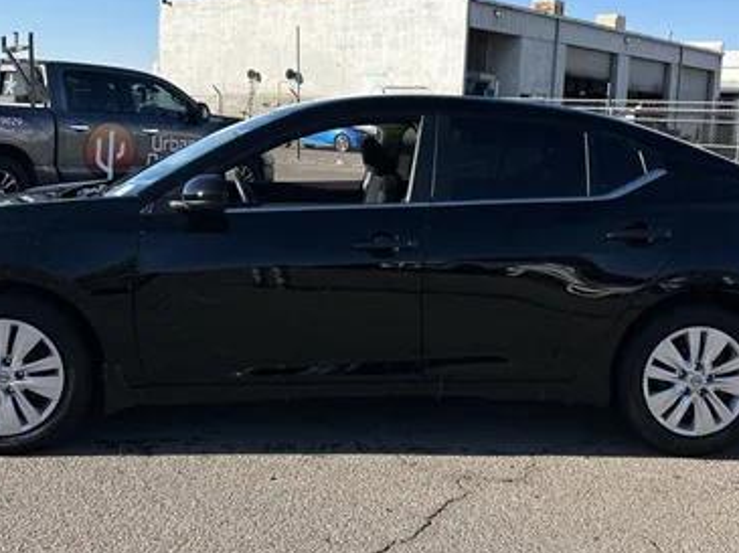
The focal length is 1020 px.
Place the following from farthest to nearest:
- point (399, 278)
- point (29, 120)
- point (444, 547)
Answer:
point (29, 120) > point (399, 278) > point (444, 547)

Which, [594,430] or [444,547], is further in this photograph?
[594,430]

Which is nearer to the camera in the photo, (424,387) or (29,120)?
(424,387)

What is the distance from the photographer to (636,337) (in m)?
4.67

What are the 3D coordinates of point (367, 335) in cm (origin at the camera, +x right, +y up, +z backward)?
(-1, -25, -445)

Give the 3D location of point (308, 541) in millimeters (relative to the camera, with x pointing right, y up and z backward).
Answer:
(-220, -950, -3734)

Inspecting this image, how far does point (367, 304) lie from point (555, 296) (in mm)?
836

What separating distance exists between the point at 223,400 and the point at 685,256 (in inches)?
83.9

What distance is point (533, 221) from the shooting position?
4545mm

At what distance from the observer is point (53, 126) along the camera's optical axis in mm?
10831

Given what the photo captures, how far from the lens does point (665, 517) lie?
4077 mm

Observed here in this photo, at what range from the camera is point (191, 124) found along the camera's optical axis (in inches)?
459

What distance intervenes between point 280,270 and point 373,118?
0.89 m

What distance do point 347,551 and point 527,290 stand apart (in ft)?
4.79

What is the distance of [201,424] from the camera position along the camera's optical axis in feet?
16.1

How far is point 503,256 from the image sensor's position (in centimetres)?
449

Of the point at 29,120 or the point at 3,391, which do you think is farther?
the point at 29,120

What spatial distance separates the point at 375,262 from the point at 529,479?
112 cm

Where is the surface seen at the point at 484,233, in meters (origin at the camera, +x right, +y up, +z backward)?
(0.50, 0.19, -4.50)

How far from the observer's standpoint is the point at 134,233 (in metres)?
4.30

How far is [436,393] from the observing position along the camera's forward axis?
4587 millimetres

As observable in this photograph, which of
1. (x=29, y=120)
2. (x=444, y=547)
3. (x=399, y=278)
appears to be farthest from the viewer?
(x=29, y=120)

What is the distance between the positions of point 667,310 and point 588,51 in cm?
4603
